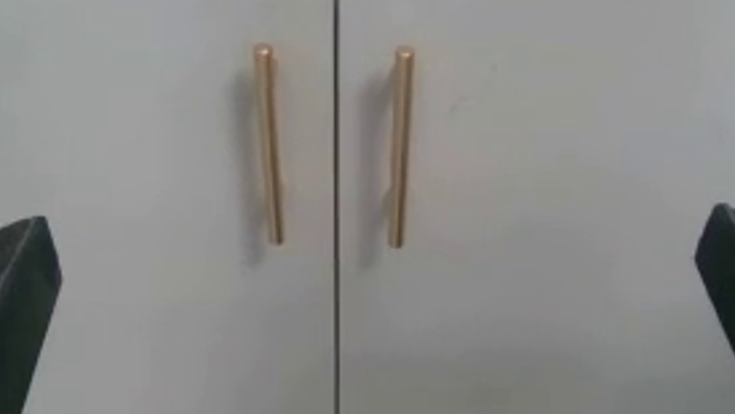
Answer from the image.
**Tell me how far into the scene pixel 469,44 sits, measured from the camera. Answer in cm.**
about 53.7 centimeters

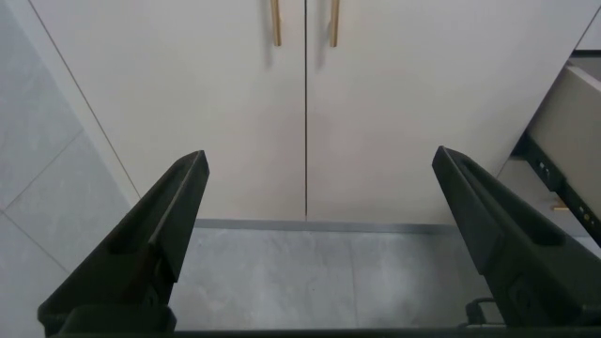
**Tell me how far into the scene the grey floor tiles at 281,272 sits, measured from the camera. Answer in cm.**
about 85.7 centimeters

